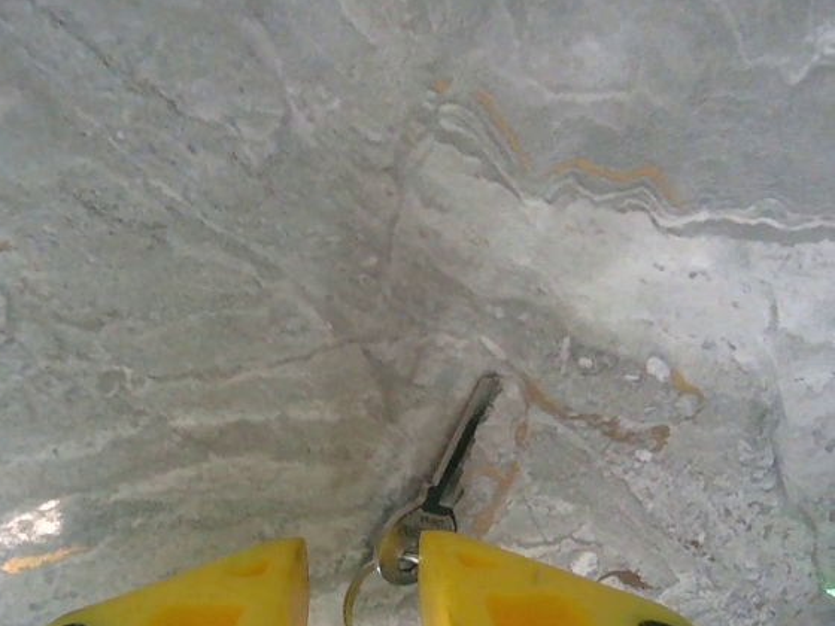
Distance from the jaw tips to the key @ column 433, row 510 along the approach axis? 1.0 cm.
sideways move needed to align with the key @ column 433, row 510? 1.2 cm right.
